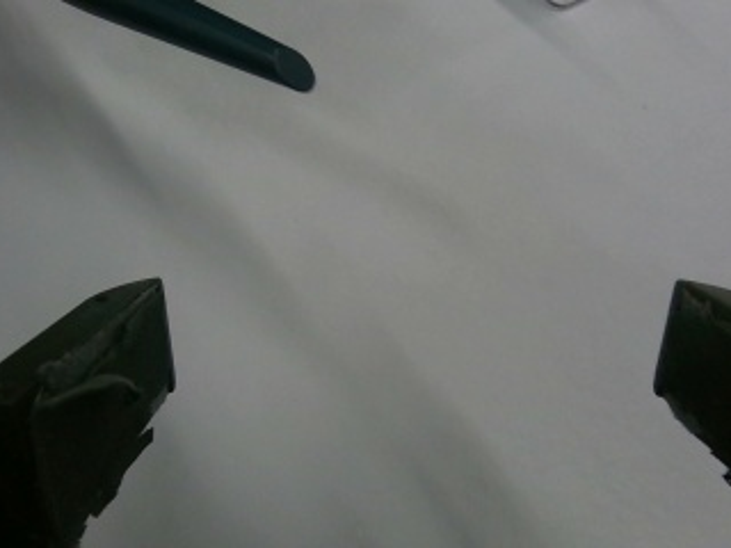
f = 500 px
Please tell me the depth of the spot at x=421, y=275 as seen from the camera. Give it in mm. 191 mm
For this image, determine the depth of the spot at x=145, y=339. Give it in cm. 8.1 cm
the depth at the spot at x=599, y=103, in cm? 22.8 cm
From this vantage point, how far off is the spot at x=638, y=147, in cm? 21.8 cm
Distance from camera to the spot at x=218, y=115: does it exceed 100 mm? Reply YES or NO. YES
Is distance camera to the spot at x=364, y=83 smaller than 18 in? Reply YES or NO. YES
